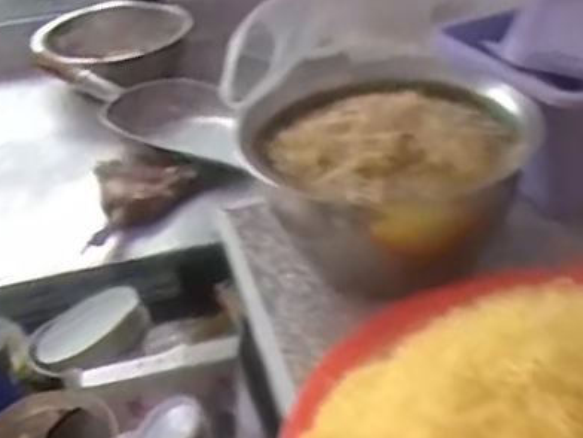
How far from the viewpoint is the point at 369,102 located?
86.7 cm

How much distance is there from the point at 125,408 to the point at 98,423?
5.4cm

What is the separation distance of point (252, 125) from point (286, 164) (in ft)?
0.326

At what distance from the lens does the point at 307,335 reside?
0.814m

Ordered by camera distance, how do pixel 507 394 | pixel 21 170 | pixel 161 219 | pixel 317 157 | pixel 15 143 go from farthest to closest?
1. pixel 15 143
2. pixel 21 170
3. pixel 161 219
4. pixel 317 157
5. pixel 507 394

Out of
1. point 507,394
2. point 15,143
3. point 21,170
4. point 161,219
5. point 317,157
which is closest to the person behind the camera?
point 507,394

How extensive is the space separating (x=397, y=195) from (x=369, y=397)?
0.634 ft

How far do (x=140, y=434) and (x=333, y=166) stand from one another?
92.8 cm

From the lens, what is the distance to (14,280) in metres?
1.063

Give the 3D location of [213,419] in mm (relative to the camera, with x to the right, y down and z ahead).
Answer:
(-142, 363, 1552)

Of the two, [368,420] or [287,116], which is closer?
[368,420]

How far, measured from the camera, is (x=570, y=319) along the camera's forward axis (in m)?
0.607

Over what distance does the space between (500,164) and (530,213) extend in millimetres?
127

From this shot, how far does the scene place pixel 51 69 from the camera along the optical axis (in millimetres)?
1398

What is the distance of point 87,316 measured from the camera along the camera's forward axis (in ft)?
6.090

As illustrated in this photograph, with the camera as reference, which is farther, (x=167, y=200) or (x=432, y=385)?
(x=167, y=200)

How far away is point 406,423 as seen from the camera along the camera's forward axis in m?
0.569

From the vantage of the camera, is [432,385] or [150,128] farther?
[150,128]

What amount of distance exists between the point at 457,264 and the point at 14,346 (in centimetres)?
123.7

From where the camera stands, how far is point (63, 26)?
153.9cm

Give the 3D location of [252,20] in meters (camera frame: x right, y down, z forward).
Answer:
(-0.057, -0.289, 1.243)

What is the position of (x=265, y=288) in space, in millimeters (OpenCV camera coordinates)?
(-27, 72, 887)

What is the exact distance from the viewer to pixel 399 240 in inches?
31.25
